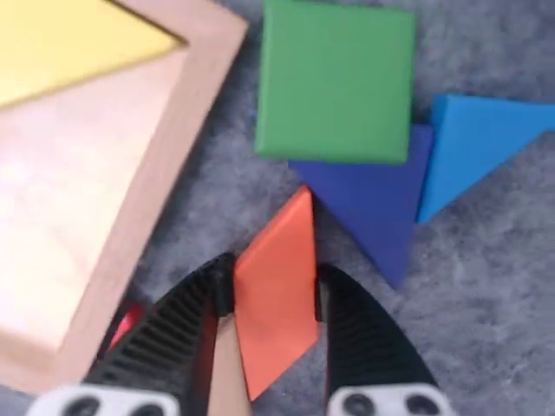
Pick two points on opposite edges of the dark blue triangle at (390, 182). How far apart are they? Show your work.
Real span ≈ 3.2 cm
Edge pixels: (342, 224), (432, 147)
Apparent span = √((432 − 342)² + (224 − 147)²) = 118 px
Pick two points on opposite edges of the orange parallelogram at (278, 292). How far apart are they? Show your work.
Real span ≈ 2.4 cm
Edge pixels: (233, 295), (315, 291)
Apparent span = √((315 − 233)² + (295 − 291)²) = 82 px
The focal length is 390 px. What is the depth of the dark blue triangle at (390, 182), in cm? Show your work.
Distance = focal length × real span / apparent span = 390 × 3.2 / 118 = 10.6 cm
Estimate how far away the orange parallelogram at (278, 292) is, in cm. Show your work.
Distance = focal length × real span / apparent span = 390 × 2.4 / 82 = 11.4 cm
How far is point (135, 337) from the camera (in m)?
0.090
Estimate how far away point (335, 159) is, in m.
0.097
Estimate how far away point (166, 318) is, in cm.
9.6
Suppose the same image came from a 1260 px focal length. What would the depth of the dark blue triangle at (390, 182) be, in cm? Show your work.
Distance = focal length × real span / apparent span = 1260 × 3.2 / 118 = 34.2 cm
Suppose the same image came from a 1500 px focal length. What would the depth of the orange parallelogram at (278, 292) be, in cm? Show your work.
Distance = focal length × real span / apparent span = 1500 × 2.4 / 82 = 43.9 cm
